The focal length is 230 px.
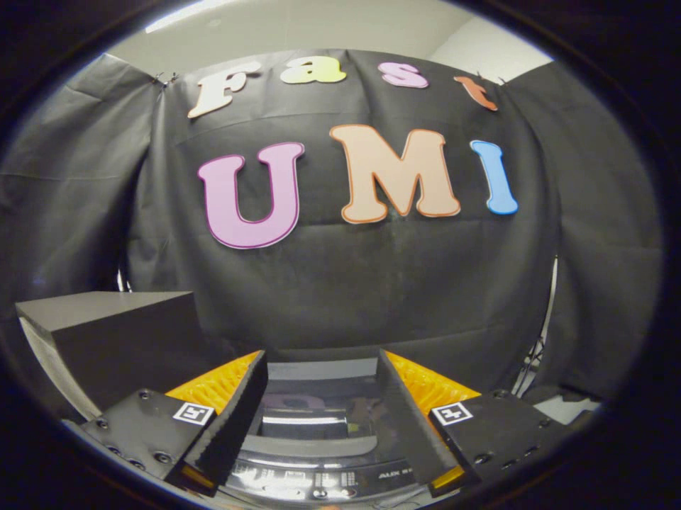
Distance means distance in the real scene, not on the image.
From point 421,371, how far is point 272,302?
20.15 inches

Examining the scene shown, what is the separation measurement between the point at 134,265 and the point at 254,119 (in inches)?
24.69

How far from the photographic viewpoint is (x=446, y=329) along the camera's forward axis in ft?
1.875

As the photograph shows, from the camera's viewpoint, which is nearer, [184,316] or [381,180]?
[184,316]

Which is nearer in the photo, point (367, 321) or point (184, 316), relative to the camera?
point (184, 316)

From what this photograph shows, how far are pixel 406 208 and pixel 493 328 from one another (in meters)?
0.503

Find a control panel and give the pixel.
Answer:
(323, 485)

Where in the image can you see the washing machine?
(316,426)

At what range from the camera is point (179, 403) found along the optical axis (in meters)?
0.055

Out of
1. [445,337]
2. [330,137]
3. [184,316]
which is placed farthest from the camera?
[445,337]

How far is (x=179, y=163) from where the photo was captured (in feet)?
1.766

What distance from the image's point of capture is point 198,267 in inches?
22.44

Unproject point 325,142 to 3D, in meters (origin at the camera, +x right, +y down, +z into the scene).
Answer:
(-0.035, -0.324, 0.520)

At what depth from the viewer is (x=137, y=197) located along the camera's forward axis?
0.506 metres

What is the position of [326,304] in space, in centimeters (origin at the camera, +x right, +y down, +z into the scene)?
(-3.4, 14.0, 56.2)

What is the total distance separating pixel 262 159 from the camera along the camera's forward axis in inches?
20.39

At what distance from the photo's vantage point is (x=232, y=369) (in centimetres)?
10.7

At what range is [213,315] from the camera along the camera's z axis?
1.898 ft

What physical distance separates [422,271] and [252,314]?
46.2cm
